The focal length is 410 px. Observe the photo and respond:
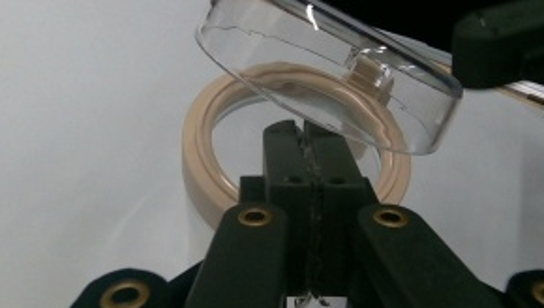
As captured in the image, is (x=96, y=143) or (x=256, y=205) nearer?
(x=256, y=205)

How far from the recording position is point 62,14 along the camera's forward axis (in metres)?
0.321

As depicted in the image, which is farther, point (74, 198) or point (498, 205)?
point (498, 205)

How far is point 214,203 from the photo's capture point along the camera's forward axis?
0.364 ft

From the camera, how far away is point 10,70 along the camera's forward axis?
0.906 ft

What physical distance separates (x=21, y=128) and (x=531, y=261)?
1.045ft

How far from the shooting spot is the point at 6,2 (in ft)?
1.054

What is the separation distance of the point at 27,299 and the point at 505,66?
0.224 meters

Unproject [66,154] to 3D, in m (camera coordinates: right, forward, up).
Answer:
(-0.121, 0.238, -0.001)

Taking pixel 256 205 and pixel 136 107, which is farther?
pixel 136 107

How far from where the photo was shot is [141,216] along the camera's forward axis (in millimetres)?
220

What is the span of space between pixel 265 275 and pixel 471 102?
31.3 cm

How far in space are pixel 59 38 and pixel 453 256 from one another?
319 millimetres

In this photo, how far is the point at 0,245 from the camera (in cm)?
20.0

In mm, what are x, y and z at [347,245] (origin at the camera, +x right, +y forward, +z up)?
(16, 86, -19)

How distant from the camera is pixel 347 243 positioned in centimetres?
8.6

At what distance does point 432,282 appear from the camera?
0.198ft

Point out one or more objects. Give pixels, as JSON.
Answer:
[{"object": "beige ring", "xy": [201, 156]}]
